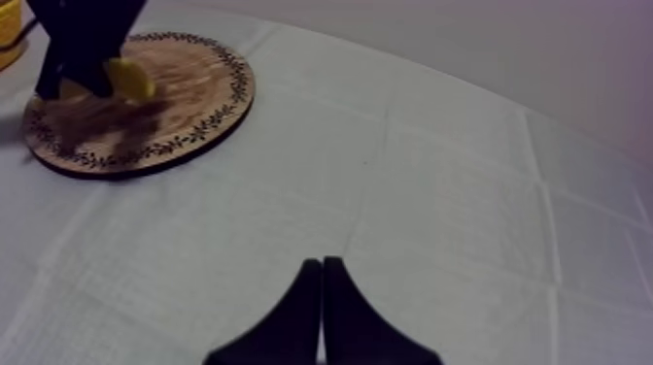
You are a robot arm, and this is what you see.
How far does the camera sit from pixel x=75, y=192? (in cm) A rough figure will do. Roughly 29 centimeters.
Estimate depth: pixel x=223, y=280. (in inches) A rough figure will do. Maybe 11 inches.
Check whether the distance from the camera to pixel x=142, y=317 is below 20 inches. yes
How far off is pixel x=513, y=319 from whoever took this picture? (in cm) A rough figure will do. Looks like 30 centimeters.
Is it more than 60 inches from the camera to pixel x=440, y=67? no
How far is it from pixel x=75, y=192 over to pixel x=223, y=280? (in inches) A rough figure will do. Looks like 7 inches.
